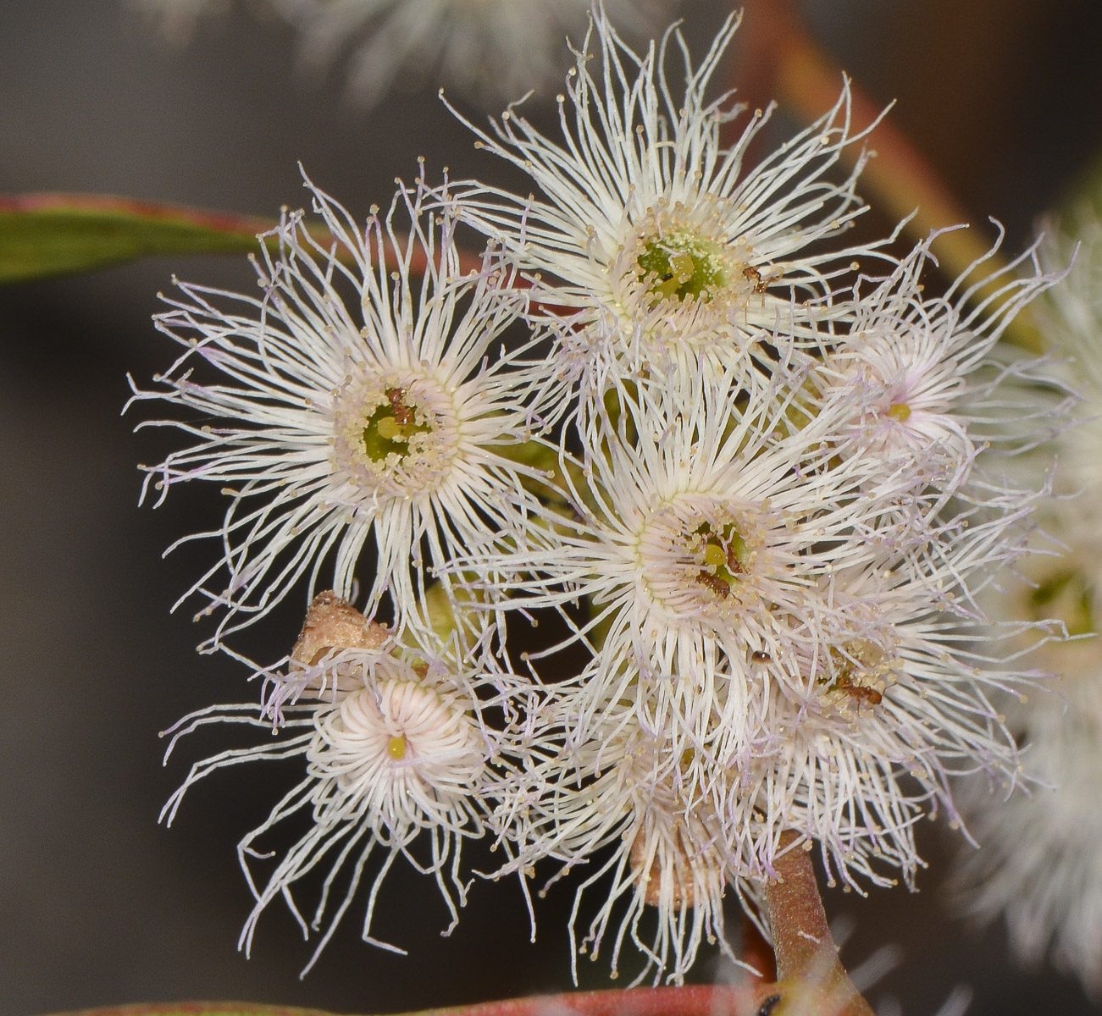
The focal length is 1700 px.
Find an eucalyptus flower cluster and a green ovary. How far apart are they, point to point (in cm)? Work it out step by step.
Eucalyptus flower cluster: pixel (611, 512), depth ~ 9.0 cm
Green ovary: pixel (681, 267), depth ~ 9.2 cm
Difference in the image plane ~ 1.4 cm
Depth difference = 9.2 - 9.0 = 0.2 cm
Total distance = sqrt(difference in the image plane**2 + depth difference**2) = sqrt(1.4**2 + 0.2**2) = 1.4 cm
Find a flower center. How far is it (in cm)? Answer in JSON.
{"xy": [701, 558], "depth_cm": 8.9}
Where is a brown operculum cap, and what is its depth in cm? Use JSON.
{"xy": [335, 629], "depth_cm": 8.7}
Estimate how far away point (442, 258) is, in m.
0.089
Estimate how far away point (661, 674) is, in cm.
8.8
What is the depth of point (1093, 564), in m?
0.109
